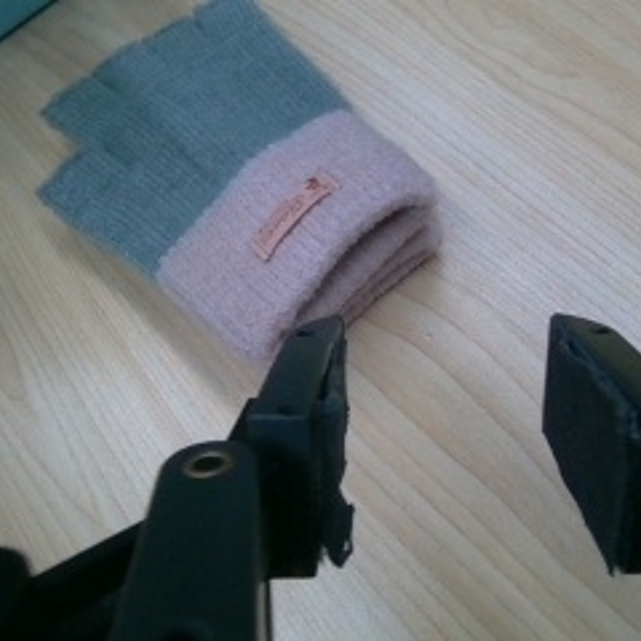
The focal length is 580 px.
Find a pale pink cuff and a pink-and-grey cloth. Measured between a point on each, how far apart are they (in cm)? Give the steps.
Pale pink cuff: at (364, 233), depth ≈ 17.3 cm
Pink-and-grey cloth: at (231, 180), depth ≈ 18.7 cm
Difference in the image plane ≈ 4.8 cm
Depth difference = 18.7 − 17.3 = 1.4 cm
Straight-line distance = √(difference in the image plane² + depth difference²) = √(4.8² + 1.4²) = 5.0 cm
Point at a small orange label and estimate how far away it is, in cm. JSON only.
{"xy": [321, 182], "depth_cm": 17.3}
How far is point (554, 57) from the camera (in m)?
0.230
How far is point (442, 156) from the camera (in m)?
0.219
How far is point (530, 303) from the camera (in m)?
0.195
